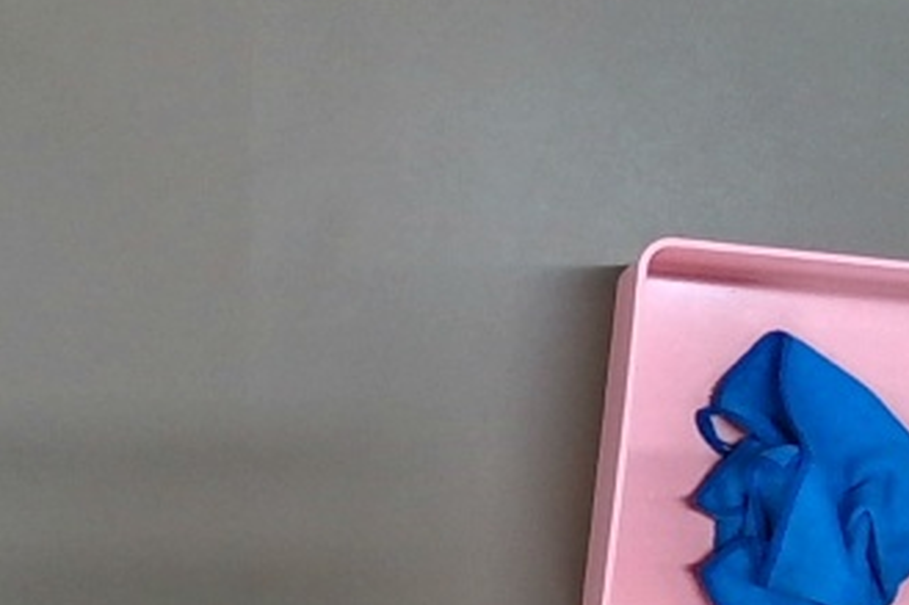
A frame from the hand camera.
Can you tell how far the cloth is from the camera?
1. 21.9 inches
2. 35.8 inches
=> 1
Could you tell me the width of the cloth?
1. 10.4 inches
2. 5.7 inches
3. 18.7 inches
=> 2
